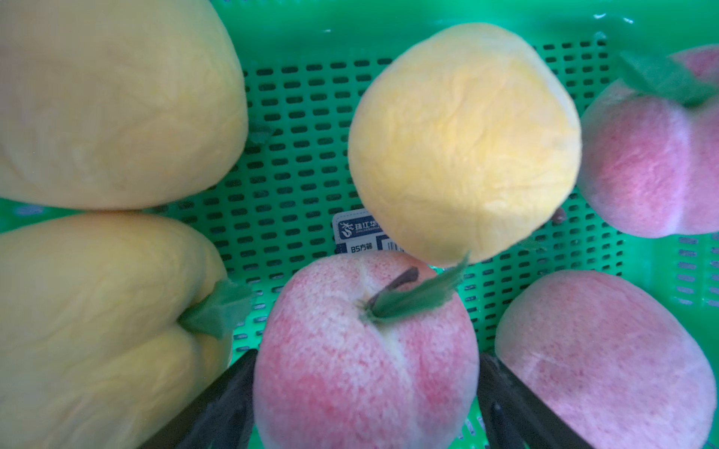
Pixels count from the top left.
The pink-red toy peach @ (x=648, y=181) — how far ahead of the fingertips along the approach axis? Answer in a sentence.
The remaining forward travel before the fingers are even with the pink-red toy peach @ (x=648, y=181) is 3.3 centimeters.

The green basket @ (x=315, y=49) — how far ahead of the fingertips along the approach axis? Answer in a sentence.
The remaining forward travel before the fingers are even with the green basket @ (x=315, y=49) is 8.0 centimeters.

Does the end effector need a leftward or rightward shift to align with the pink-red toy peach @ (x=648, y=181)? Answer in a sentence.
The pink-red toy peach @ (x=648, y=181) is positioned to the gripper's right.

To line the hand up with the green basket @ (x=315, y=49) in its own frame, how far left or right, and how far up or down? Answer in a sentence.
Aligning the claw with the green basket @ (x=315, y=49) in the gripper frame takes 2.3 centimeters left and 10.3 centimeters up.

